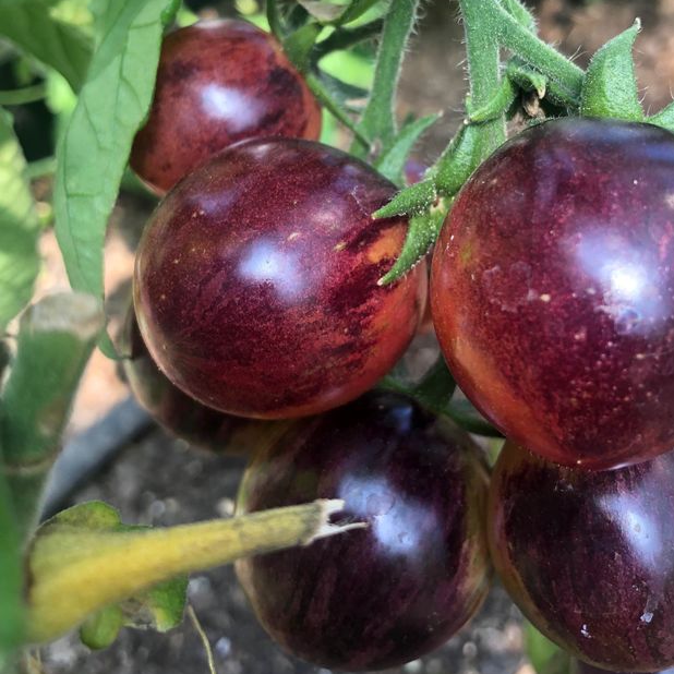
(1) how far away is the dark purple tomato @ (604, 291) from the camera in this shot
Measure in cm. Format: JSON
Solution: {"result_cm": 13.8}
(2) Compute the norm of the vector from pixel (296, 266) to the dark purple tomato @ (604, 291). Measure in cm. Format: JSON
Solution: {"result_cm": 3.8}
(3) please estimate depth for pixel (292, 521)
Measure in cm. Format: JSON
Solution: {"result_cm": 12.1}
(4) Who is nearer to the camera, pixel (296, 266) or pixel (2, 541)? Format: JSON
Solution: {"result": "pixel (2, 541)"}
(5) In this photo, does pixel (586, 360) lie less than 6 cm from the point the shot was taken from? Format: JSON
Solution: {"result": false}
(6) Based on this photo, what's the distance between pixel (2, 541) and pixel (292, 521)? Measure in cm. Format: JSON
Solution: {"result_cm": 2.3}
